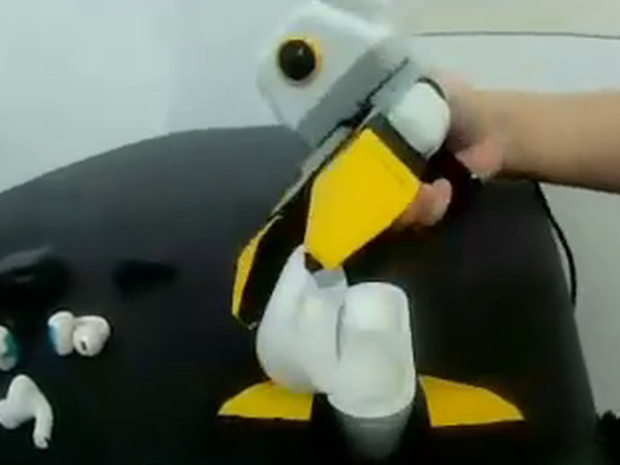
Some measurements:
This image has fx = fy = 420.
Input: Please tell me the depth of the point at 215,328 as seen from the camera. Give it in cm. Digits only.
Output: 17.5
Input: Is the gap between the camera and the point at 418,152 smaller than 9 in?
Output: Yes
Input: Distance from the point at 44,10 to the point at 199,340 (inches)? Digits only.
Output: 26.8
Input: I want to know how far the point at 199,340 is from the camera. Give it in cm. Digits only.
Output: 16.8
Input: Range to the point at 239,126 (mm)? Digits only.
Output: 810
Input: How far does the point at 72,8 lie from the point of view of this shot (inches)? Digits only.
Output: 23.0
